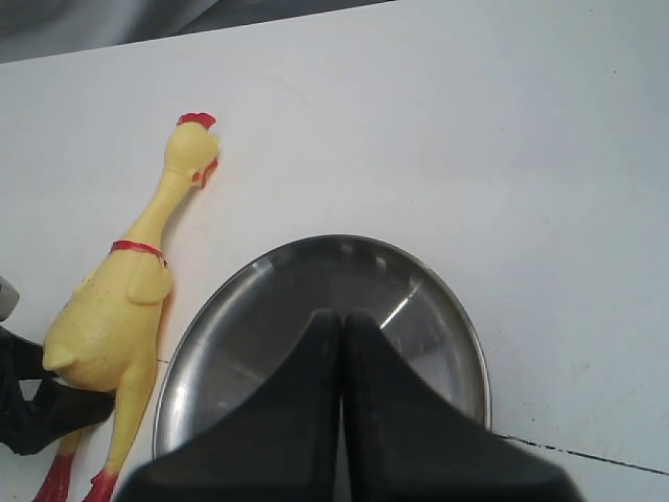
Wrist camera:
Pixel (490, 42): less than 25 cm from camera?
No
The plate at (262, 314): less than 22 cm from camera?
No
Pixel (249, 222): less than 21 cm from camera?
No
